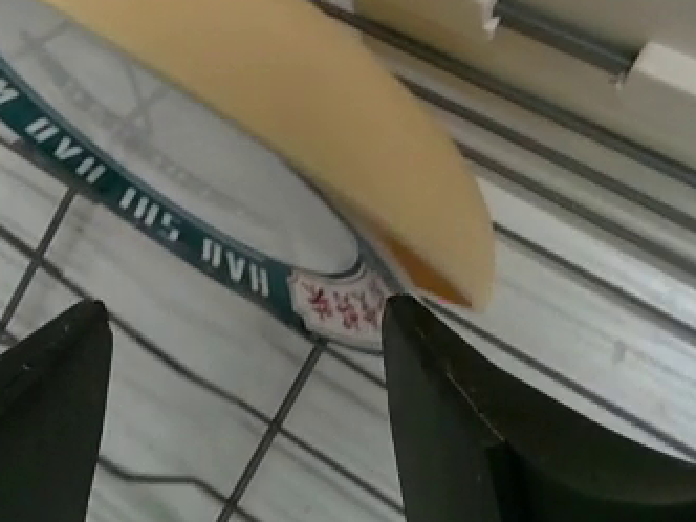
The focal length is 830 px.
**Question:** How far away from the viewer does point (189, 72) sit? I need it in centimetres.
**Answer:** 10.8 centimetres

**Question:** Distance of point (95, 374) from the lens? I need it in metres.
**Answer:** 0.133 metres

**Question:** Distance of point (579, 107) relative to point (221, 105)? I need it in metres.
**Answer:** 0.114 metres

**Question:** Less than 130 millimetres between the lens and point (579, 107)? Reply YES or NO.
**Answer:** NO

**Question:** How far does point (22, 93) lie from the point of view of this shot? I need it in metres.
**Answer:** 0.260 metres

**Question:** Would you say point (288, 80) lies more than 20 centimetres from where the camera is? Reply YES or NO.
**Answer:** NO

